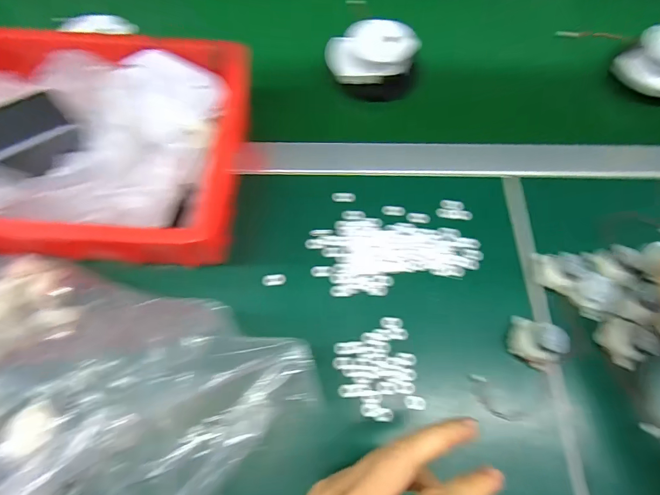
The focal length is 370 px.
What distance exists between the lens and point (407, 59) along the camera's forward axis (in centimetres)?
41.1

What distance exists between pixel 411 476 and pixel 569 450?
0.615 feet

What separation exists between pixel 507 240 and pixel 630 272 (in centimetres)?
10.4

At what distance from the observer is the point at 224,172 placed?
35.3cm

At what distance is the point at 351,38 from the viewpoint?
41.6cm

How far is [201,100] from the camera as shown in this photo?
37.0cm

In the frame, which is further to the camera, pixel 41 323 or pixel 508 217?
pixel 508 217

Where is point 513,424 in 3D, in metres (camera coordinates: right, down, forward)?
(0.151, 0.146, 0.308)

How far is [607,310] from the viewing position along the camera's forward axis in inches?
13.18

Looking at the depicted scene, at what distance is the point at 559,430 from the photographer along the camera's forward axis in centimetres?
31.1

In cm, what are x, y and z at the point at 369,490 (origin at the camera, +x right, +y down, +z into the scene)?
(2.0, 12.7, 19.6)

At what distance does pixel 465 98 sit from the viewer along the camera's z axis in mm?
662

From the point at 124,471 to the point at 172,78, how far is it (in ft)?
1.073

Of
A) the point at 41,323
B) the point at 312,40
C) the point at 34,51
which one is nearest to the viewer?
the point at 41,323

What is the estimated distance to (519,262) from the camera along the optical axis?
1.206 feet

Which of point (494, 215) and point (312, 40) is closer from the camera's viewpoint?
point (494, 215)

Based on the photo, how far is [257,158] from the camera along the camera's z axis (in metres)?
0.408

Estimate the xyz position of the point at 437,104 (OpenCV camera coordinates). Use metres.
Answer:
(0.200, -0.267, 0.699)

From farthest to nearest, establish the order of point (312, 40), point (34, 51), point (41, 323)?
point (312, 40) > point (34, 51) > point (41, 323)

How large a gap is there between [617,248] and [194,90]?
0.429 meters

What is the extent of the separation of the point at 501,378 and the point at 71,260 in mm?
393

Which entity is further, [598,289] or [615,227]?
[615,227]

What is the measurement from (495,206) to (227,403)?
325 millimetres
